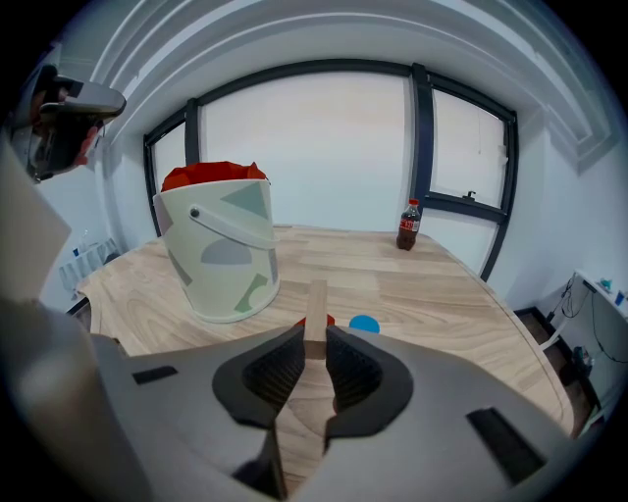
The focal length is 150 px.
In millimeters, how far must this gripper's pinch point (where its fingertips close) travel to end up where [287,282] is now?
197

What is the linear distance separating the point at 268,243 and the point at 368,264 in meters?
0.259

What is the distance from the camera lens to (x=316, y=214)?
3.337 feet

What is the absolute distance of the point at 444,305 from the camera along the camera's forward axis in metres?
0.217

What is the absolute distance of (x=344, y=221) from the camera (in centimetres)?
100.4

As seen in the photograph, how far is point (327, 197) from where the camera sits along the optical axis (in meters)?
0.956

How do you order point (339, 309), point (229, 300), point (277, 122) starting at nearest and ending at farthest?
point (229, 300) < point (339, 309) < point (277, 122)

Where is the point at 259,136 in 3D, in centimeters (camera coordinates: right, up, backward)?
(-39.2, 81.0, -84.1)

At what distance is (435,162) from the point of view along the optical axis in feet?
2.312

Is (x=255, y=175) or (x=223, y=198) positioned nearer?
(x=223, y=198)

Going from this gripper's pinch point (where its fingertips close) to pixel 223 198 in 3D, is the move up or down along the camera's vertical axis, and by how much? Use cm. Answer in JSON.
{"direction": "up", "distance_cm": 11.2}

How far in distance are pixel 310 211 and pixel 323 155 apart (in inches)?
15.02

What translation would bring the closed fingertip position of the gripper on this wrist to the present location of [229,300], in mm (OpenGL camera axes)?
(-113, -13, -77)

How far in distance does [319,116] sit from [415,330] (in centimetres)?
113.5

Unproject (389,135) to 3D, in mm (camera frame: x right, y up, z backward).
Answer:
(455, 729, -725)

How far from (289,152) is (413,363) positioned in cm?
110.7

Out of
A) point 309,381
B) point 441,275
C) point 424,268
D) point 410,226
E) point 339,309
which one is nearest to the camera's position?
point 309,381

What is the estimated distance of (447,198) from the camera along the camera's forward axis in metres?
0.745

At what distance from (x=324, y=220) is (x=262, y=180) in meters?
0.864

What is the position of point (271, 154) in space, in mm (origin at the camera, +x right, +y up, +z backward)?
(-306, 677, -887)

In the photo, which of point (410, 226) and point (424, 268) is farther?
point (410, 226)

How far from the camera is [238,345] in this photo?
7.0 cm

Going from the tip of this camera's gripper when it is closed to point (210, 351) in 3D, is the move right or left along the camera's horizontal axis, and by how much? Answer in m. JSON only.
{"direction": "left", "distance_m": 0.048}

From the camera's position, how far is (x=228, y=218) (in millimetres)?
151

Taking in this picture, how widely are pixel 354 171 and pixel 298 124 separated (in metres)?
0.482

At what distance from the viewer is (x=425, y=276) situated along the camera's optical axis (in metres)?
0.303

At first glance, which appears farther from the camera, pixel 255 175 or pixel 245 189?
pixel 255 175
